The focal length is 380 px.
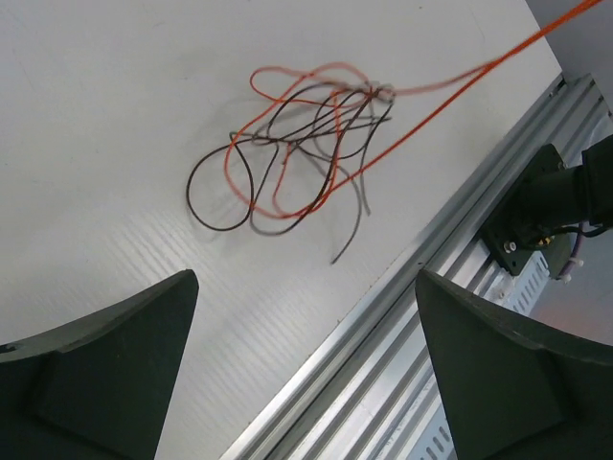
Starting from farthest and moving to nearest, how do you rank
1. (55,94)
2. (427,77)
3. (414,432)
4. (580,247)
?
(580,247) > (427,77) > (414,432) > (55,94)

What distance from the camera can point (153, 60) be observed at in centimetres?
27.0

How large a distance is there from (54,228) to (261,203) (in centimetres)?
13.7

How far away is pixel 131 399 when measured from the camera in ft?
0.32

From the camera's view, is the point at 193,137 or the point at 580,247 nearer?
the point at 193,137

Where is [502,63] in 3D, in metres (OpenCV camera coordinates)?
(0.252, -0.224, 0.484)

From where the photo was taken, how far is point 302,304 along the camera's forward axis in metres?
0.30

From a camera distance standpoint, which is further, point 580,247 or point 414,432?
point 580,247

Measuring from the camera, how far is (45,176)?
8.96 inches

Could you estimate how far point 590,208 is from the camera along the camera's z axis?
1.197ft

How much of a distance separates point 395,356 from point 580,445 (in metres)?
0.28

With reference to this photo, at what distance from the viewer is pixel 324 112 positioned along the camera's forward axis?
33.5 centimetres

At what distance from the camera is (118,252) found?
0.24 metres

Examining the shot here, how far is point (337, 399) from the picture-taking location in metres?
0.30

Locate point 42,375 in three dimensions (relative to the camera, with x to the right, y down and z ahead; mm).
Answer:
(-47, 24, 65)

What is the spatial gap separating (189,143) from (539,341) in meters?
0.25

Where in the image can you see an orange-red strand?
(487,68)

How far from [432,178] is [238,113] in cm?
21.1
